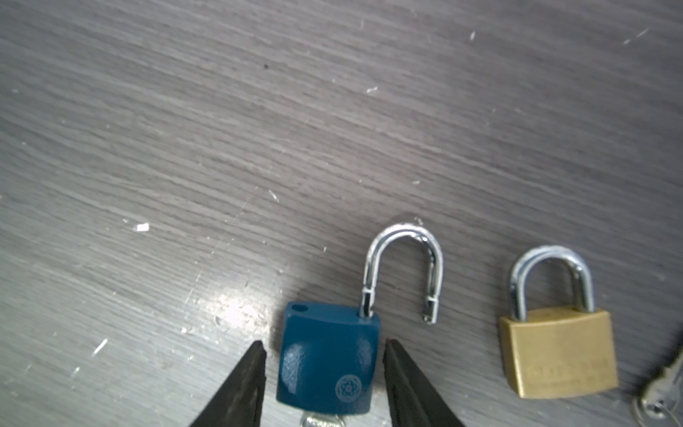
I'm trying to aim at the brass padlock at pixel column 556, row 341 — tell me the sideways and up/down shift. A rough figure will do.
right by 3 in and up by 0 in
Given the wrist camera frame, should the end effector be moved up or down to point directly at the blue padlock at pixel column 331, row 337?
up
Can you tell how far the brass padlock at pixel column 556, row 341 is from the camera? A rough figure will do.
3 in
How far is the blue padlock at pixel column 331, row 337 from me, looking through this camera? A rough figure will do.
3 in
